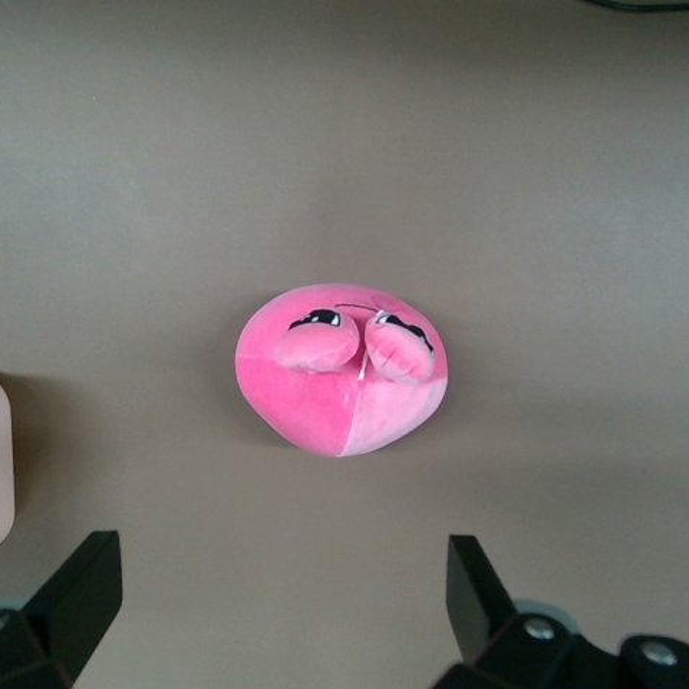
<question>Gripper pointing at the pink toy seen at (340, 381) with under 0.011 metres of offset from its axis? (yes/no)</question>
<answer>no</answer>
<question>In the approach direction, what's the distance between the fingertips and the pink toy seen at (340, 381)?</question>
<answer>24.8 centimetres more.</answer>
